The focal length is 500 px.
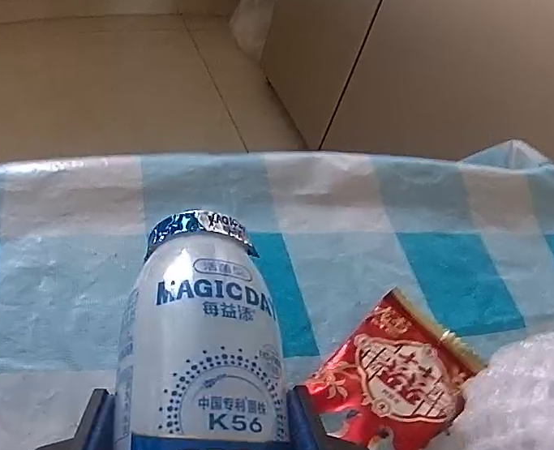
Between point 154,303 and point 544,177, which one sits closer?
point 154,303

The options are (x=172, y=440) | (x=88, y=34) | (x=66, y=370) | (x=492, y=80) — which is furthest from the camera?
(x=88, y=34)

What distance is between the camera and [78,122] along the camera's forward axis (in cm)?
104.7

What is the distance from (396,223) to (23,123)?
1.022 metres

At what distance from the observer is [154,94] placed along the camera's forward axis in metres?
1.173

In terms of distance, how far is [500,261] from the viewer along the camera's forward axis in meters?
0.230

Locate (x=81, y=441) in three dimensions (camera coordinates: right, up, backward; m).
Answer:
(-0.038, -0.042, -0.085)

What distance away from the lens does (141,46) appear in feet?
4.281

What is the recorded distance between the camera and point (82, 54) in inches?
48.22

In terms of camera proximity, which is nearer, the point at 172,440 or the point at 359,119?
the point at 172,440

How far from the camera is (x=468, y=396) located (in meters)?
0.151

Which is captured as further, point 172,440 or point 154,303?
point 154,303

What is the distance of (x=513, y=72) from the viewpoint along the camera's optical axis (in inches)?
22.72

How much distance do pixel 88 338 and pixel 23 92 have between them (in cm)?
113.4

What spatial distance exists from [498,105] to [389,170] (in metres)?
0.459

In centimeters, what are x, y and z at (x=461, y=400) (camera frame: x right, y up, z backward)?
(6.3, -5.6, -15.0)

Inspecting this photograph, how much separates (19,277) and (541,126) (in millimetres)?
589

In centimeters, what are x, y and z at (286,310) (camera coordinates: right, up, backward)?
(0.4, -3.0, -17.6)

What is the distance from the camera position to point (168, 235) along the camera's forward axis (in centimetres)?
13.0

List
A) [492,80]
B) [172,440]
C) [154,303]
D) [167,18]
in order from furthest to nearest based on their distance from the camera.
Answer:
[167,18]
[492,80]
[154,303]
[172,440]

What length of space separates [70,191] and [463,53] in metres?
0.637

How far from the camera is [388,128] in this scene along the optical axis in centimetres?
84.5

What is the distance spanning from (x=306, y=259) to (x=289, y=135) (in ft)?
3.354
